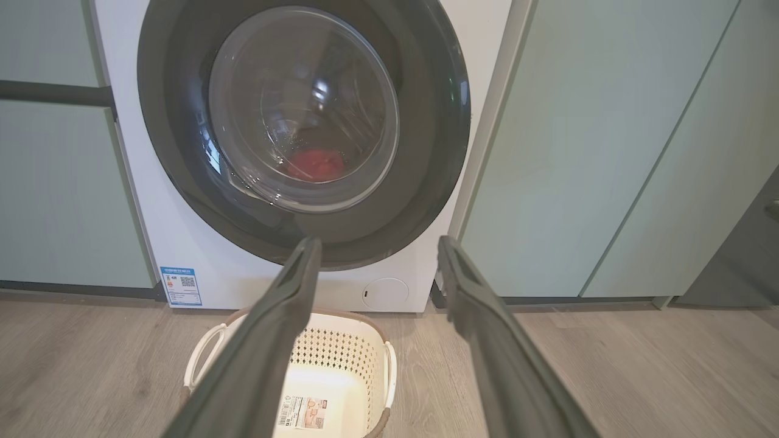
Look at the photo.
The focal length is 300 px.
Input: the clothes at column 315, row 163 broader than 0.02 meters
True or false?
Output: true
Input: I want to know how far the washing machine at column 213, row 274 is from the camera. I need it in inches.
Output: That's 25.1 inches.
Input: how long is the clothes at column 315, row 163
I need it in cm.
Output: That's around 10.1 centimeters.
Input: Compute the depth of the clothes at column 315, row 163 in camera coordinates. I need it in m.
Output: 0.559 meters from the camera.
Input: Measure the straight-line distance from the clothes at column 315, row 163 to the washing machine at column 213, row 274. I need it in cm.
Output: I get 33.5 centimeters.
